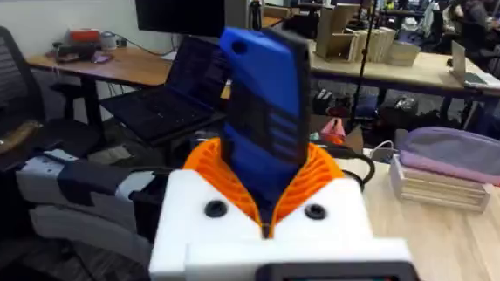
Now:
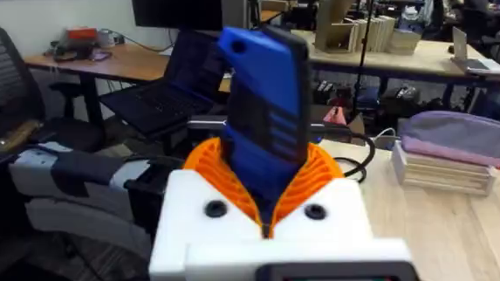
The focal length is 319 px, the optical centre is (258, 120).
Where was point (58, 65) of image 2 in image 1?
[59, 66]
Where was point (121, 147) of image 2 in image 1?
[120, 149]
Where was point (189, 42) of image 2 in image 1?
[192, 48]
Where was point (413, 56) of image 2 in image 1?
[412, 68]
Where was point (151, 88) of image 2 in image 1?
[152, 93]
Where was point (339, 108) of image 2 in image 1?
[338, 120]
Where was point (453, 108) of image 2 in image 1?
[450, 121]
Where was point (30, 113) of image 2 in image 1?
[30, 114]
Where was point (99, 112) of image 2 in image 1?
[98, 114]
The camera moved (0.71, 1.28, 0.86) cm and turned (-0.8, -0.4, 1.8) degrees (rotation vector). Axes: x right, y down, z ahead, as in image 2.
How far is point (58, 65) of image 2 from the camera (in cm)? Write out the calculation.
Same point in image 1: (59, 66)
Lens distortion: small
With the camera's turn undone = (59, 66) rotated by (0.8, 0.4, -1.8) degrees = (60, 68)
Disparity in y = 68 - 65 = 3 px, too small to triangulate
Estimated depth ≈ 148.7 cm
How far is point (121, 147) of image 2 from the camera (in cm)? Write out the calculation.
Same point in image 1: (120, 149)
Lens distortion: small
With the camera's turn undone = (120, 149) rotated by (0.8, 0.4, -1.8) degrees = (124, 149)
Disparity in x = 124 - 121 = 3 px, too small to triangulate
Estimated depth ≈ 205.4 cm
